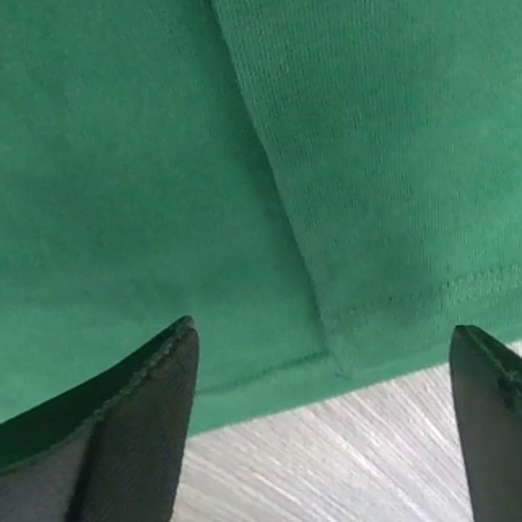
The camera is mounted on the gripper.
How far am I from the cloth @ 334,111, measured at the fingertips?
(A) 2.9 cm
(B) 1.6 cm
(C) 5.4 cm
(C)
